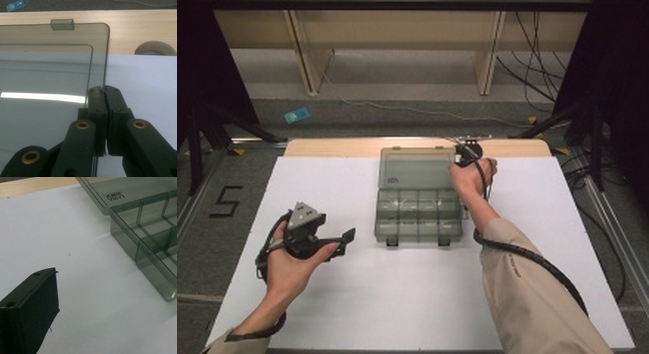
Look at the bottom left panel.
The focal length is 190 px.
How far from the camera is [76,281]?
0.690ft

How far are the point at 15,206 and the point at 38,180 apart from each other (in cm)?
12.9

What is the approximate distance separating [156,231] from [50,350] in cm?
20.2

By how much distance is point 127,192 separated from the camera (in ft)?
1.08

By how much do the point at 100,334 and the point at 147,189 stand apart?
0.923ft

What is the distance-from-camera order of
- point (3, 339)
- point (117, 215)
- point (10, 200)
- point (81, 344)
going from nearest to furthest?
1. point (3, 339)
2. point (81, 344)
3. point (117, 215)
4. point (10, 200)

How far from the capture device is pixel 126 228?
213 mm

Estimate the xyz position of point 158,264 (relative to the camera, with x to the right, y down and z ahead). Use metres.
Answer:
(0.068, -0.001, 0.176)

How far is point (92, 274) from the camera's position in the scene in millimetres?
217

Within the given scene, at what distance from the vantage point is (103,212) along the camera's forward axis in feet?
0.86

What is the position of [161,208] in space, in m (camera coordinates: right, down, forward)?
(0.112, -0.087, 0.275)

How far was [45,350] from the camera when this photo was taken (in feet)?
0.54

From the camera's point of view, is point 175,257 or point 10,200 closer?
point 175,257

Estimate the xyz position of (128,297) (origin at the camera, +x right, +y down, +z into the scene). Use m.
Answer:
(0.043, 0.033, 0.195)

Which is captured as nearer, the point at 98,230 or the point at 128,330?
the point at 128,330

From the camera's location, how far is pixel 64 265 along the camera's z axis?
0.23 metres

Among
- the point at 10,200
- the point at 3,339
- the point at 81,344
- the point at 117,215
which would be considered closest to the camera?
the point at 3,339

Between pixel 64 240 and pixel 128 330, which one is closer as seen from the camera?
pixel 128 330

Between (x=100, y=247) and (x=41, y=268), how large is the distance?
0.08 m

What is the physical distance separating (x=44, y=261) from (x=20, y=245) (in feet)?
0.14

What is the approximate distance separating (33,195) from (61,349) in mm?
256

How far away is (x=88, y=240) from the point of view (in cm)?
25.4

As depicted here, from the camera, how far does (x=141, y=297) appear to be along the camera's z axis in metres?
0.19
